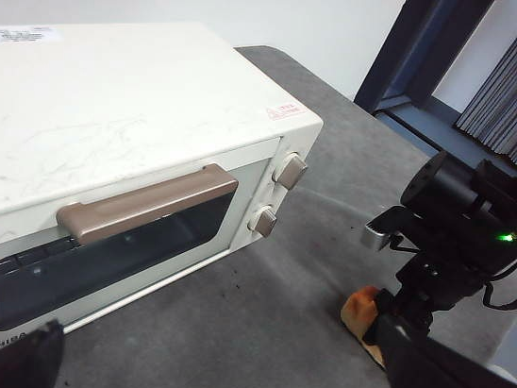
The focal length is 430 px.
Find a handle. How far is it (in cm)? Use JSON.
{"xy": [149, 201], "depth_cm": 28.5}
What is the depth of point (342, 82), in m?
1.523
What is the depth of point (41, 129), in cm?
28.8
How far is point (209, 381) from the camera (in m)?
0.417
